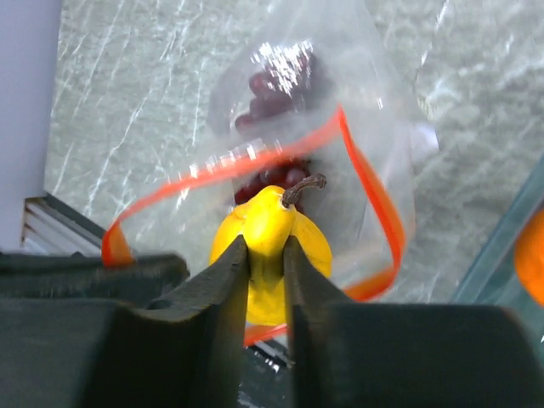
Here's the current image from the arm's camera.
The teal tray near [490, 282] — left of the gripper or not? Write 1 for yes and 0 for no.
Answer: 0
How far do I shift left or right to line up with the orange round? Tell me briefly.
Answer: Something like 0.166 meters to the right.
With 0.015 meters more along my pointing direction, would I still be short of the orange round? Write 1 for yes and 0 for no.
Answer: 1
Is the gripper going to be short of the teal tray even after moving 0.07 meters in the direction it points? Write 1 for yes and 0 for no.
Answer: 0
